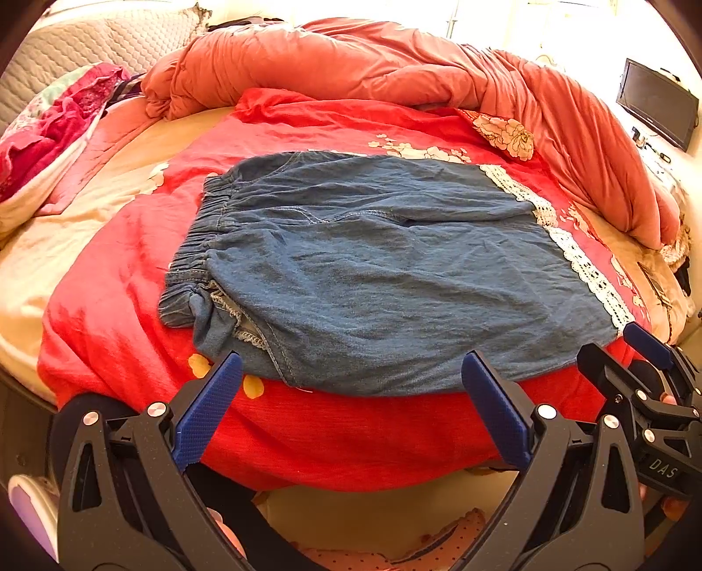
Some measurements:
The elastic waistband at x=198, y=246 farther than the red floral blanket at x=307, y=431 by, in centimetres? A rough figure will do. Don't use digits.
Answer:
four centimetres
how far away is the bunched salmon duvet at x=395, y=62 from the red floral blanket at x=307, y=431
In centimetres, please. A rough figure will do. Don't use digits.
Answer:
seventy-seven centimetres
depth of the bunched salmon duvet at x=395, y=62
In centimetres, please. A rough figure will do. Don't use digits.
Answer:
fifty-two centimetres
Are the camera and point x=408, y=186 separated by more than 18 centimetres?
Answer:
yes
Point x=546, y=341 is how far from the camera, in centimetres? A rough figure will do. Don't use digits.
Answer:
eighteen centimetres
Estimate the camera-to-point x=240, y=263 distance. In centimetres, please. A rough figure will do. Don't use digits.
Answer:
eighteen centimetres
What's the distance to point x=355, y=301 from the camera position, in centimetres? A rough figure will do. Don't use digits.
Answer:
nineteen centimetres
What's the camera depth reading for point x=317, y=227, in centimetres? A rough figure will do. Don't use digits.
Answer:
twenty-five centimetres
